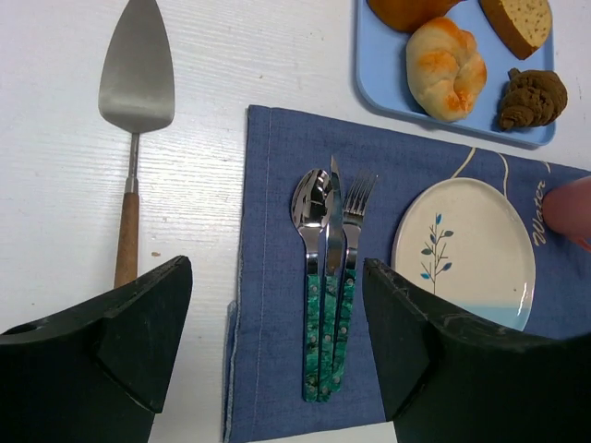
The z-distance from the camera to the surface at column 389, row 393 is 10.8 cm.
